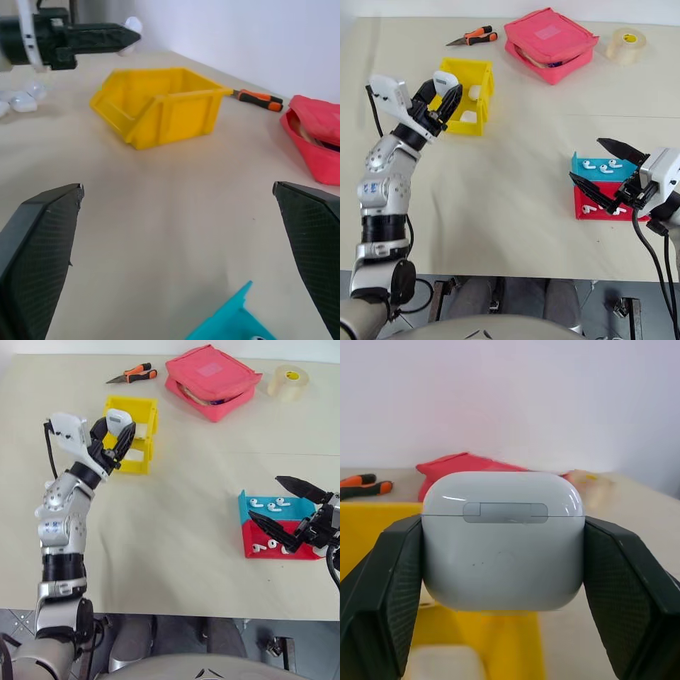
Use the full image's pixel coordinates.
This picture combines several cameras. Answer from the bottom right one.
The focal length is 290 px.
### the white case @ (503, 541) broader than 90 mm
no

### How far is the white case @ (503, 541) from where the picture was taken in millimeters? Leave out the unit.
85

